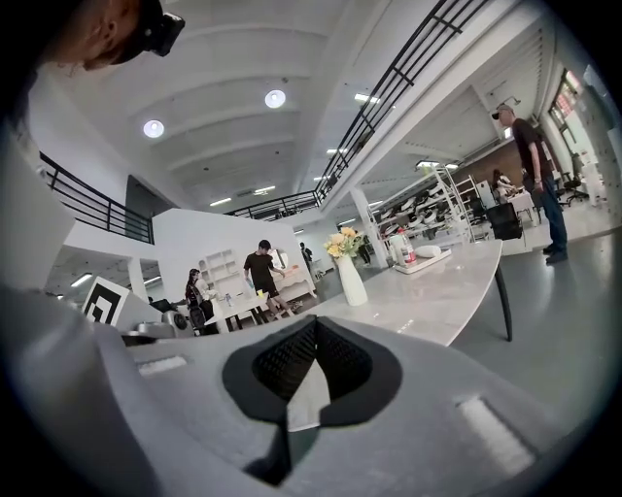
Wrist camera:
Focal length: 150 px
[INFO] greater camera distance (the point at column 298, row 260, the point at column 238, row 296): The point at column 298, row 260.
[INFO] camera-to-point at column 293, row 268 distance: 397 cm.
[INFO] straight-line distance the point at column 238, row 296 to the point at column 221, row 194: 669 cm.
